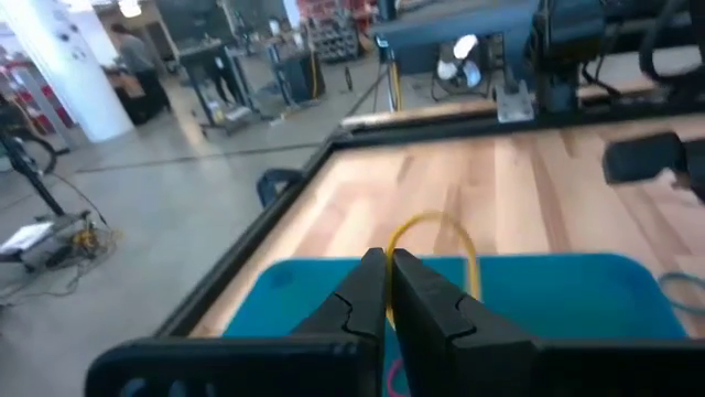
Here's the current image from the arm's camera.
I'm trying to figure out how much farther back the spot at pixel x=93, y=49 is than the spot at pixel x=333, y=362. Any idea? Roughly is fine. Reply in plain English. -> Around 4.4 m deeper.
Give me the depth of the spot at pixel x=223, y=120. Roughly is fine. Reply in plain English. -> 4.2 m, roughly.
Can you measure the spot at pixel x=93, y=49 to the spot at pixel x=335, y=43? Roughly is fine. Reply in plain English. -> I'd say 3.0 m.
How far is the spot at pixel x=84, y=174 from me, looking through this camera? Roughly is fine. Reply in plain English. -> 4.3 m, roughly.
